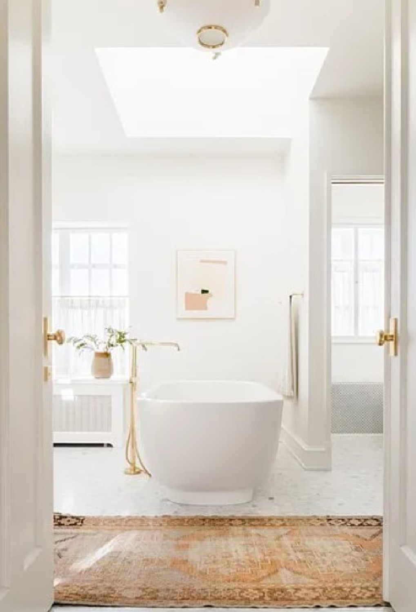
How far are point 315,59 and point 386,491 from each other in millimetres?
2989

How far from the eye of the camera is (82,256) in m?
5.92

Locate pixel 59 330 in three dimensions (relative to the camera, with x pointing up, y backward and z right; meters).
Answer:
(-0.08, -2.09, -0.51)

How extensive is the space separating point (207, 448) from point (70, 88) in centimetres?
257

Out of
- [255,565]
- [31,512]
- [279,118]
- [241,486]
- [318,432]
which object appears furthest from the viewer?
[279,118]

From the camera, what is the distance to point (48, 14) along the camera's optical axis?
2.22m

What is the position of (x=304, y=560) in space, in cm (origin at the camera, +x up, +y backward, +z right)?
(-111, -267, 42)

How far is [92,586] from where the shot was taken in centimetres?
240

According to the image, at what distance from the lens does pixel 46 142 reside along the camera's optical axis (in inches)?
85.0

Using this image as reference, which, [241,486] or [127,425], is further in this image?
[127,425]

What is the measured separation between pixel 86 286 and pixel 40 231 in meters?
3.89

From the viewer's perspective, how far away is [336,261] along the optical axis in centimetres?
701

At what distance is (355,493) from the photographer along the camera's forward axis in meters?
3.81

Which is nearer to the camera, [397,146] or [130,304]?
[397,146]

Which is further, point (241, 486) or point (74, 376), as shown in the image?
point (74, 376)

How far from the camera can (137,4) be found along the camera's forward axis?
304 centimetres

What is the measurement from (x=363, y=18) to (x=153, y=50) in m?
1.95

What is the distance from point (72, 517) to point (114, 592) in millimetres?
991

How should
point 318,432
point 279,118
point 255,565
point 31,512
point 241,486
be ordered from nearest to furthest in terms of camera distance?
point 31,512 < point 255,565 < point 241,486 < point 318,432 < point 279,118

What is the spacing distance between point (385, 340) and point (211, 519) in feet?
5.34

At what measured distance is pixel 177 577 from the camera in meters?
2.49

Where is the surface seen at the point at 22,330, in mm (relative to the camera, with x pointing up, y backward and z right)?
(-76, -1890, -573)

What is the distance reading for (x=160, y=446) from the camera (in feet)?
11.6
